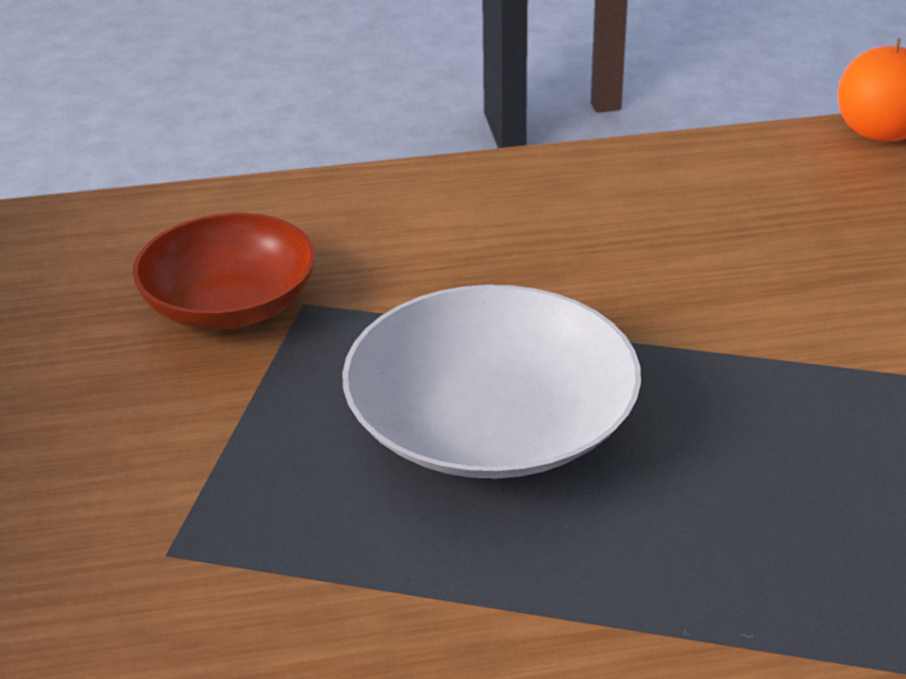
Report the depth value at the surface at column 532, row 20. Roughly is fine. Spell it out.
Three hundred thirty-seven centimetres.

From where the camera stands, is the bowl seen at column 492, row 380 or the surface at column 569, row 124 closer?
The bowl seen at column 492, row 380.

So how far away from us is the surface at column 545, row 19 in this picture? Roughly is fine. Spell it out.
Three hundred thirty-eight centimetres.

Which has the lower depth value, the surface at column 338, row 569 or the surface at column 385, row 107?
The surface at column 338, row 569.

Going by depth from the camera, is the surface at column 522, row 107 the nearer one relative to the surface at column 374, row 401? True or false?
False.

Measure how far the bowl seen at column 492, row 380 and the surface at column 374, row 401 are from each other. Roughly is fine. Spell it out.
Seven centimetres.

